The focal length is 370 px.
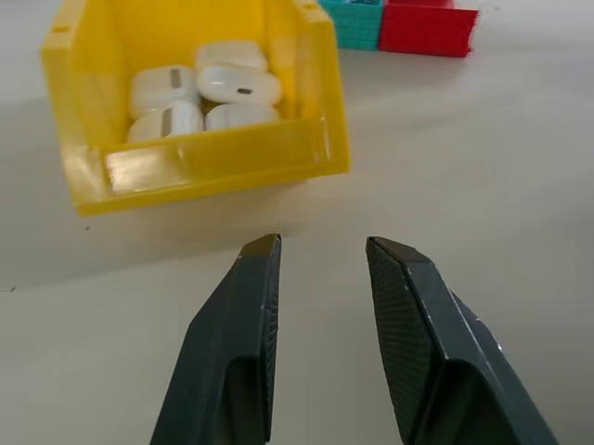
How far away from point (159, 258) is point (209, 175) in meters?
0.043

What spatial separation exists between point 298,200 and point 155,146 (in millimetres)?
69

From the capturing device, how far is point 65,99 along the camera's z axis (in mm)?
135

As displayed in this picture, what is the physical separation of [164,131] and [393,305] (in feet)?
0.474

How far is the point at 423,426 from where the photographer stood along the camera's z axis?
63 mm

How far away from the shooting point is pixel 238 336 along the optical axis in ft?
0.197

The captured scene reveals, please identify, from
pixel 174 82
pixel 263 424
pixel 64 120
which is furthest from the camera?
pixel 174 82

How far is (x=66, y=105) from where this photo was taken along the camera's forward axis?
0.444ft

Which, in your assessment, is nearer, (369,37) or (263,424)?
(263,424)

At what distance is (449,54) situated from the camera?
28.5 cm

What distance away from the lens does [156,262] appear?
15.7cm

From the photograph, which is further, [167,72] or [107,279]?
[167,72]

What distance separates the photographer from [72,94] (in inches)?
5.29

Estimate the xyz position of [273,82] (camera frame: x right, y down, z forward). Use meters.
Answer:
(-0.012, -0.080, 0.204)

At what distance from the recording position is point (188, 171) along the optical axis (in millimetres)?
151

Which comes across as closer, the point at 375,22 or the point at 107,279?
the point at 107,279

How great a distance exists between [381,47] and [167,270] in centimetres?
24.8

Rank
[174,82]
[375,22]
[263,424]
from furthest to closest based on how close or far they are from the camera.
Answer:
[375,22], [174,82], [263,424]

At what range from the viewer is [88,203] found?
14.3cm

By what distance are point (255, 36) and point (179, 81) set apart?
0.061 m

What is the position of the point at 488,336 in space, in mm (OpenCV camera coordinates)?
(33, 19, 61)

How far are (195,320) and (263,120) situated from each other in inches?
5.45

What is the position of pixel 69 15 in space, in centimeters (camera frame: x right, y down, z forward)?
(-9.7, -9.0, 15.5)
